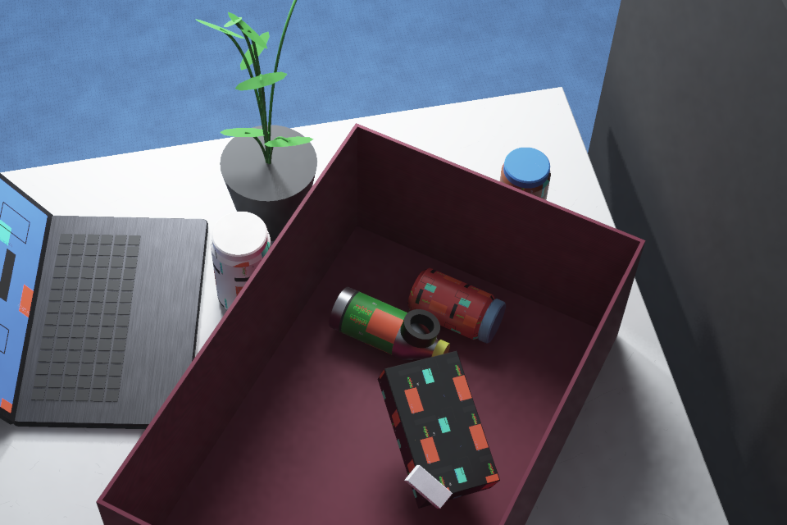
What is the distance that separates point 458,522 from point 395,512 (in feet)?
0.26

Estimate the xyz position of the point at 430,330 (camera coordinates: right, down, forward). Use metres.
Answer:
(0.048, 0.089, 1.840)

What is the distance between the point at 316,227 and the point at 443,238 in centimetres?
19.0

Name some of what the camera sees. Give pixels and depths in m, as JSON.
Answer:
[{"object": "box", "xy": [438, 424], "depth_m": 1.701}]

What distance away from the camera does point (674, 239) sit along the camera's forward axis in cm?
200.0

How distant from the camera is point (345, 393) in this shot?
1852mm

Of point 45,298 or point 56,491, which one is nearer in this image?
point 56,491

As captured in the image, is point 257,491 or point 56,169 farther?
point 56,169

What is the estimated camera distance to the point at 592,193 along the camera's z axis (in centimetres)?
205.3

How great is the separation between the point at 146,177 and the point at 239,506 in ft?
1.78

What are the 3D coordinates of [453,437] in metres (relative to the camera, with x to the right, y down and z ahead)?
(0.072, 0.210, 1.699)

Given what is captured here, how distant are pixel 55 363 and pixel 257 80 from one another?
1.544 feet

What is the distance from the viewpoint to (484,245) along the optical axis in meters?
1.90

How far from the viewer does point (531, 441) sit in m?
1.82

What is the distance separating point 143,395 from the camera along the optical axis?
183.2 centimetres

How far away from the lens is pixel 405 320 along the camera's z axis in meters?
1.82

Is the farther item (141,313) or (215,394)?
(141,313)

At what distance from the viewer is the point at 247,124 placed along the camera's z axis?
2948 mm
